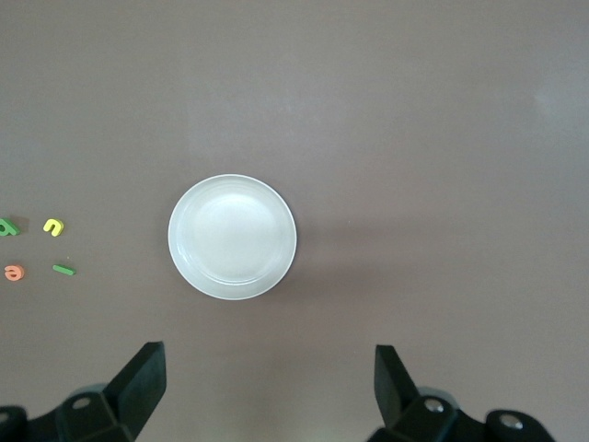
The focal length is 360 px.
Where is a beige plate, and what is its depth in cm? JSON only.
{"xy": [233, 237], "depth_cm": 57.1}
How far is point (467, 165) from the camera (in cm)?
56.3
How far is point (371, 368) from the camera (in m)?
0.612
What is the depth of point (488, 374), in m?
0.617
